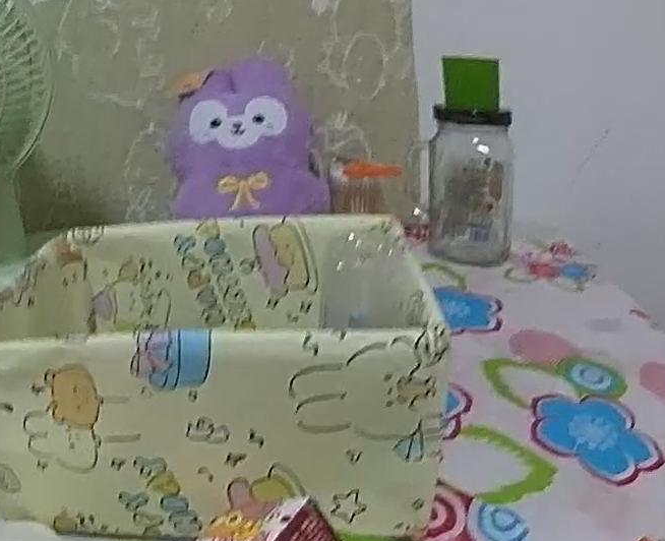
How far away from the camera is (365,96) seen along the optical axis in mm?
659

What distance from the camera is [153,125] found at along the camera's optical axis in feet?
2.140

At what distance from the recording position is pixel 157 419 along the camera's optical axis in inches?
8.44

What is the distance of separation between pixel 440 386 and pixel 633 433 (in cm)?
18.1

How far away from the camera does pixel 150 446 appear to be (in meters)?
0.218

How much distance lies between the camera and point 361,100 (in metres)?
0.660

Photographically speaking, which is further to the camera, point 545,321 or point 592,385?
point 545,321

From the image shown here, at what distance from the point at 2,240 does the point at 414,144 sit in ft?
1.439

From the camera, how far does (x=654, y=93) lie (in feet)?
2.178

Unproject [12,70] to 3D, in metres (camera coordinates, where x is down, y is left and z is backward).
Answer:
(-0.170, 0.236, -0.432)

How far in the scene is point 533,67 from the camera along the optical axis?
0.655 meters

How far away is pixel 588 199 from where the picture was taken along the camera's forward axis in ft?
2.311

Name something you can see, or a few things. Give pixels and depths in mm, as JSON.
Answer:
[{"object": "counter", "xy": [644, 537], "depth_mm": 246}, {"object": "yellow fabric bin", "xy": [196, 425], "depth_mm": 217}]

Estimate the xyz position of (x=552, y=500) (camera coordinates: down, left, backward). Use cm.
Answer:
(10.1, -10.9, -27.1)

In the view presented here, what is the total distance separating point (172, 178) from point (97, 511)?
0.496 metres

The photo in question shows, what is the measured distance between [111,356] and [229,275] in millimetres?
150

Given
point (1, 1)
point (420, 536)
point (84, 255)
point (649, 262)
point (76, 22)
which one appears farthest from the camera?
point (649, 262)

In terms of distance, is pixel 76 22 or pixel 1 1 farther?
pixel 76 22
